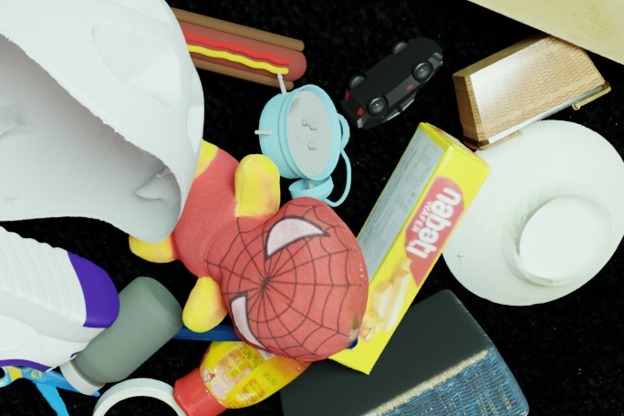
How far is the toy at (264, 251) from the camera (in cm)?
64.9
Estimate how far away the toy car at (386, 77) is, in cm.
68.4
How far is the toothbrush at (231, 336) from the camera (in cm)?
71.0
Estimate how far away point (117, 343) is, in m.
0.701
